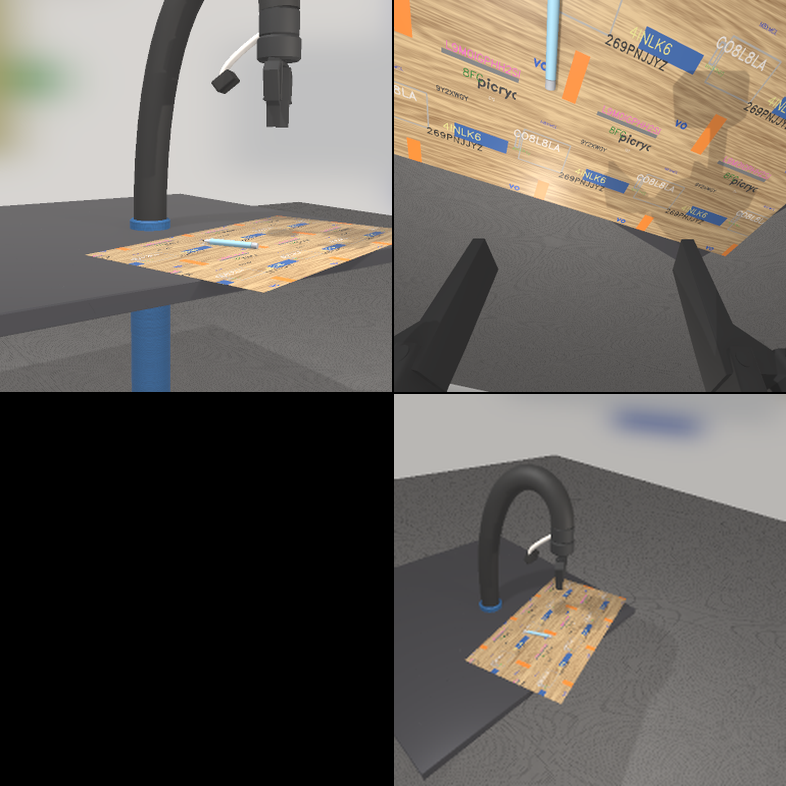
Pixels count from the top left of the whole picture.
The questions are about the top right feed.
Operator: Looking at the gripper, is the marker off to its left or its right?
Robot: I'd say left.
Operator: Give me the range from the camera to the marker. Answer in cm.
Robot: It's 24.3 centimetres away.
